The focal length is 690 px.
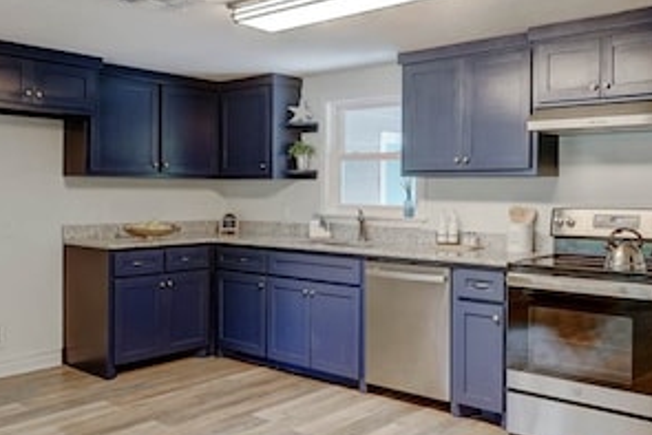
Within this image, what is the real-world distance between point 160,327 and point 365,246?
5.24ft

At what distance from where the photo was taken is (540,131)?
386cm

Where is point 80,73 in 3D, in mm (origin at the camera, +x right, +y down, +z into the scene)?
(-1688, -997, 4798)

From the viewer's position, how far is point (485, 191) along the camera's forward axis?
456cm

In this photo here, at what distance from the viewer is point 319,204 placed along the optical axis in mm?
5562

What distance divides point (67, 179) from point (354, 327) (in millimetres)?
2461

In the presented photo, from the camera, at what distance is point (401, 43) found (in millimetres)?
4304

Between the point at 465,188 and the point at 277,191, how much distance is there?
1.84m

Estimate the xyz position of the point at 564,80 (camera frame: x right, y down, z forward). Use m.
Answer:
(1.32, -0.76, 3.75)

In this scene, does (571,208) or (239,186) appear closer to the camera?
(571,208)

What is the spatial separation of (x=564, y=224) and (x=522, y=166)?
44 cm

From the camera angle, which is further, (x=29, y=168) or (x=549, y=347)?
(x=29, y=168)

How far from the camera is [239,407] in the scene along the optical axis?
4.15 meters

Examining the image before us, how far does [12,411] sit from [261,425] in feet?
4.88

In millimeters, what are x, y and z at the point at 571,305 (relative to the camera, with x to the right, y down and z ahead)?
(1228, 439, 3425)

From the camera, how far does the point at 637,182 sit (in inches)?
152

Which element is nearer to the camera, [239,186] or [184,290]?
[184,290]

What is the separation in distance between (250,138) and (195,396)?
2.16m

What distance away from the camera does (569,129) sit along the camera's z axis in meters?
3.76

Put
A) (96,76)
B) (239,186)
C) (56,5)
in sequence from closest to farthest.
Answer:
(56,5) < (96,76) < (239,186)

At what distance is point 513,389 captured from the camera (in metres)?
3.65

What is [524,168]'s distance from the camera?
4.01m

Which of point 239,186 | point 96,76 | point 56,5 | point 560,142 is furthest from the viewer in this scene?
point 239,186
